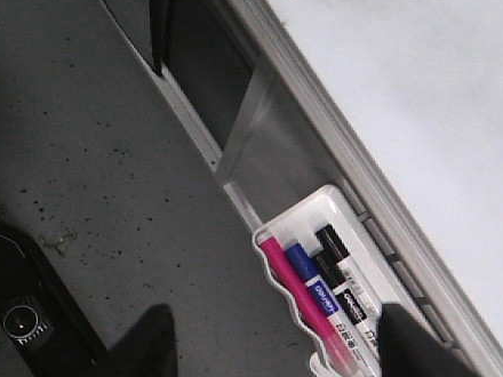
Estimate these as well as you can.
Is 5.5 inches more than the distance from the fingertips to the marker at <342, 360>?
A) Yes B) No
B)
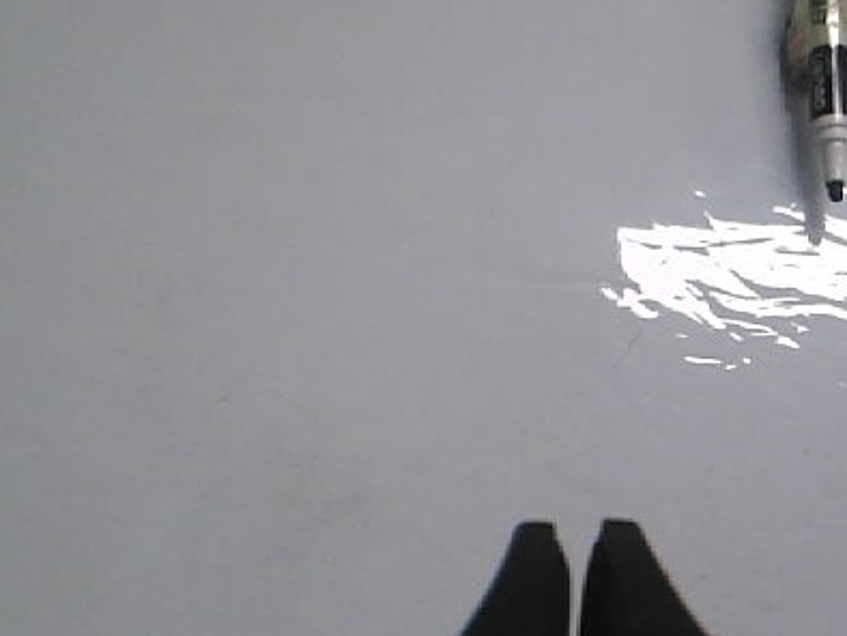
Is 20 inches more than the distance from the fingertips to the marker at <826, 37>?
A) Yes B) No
A)
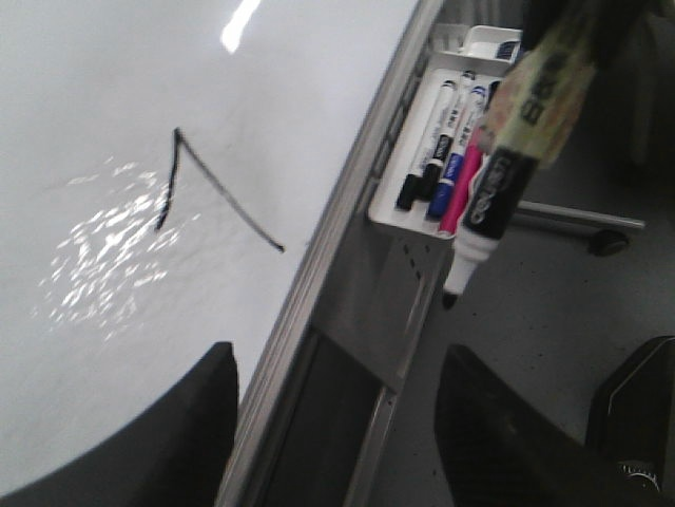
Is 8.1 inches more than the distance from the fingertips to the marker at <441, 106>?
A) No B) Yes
A)
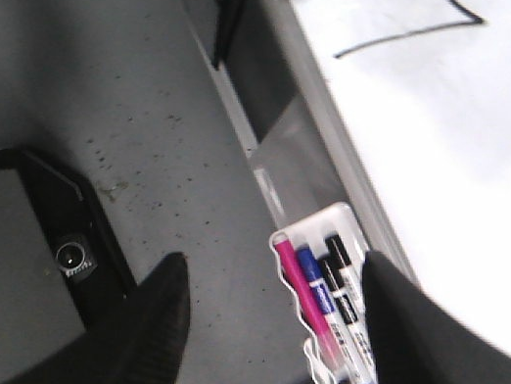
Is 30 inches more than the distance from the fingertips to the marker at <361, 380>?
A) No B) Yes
B)
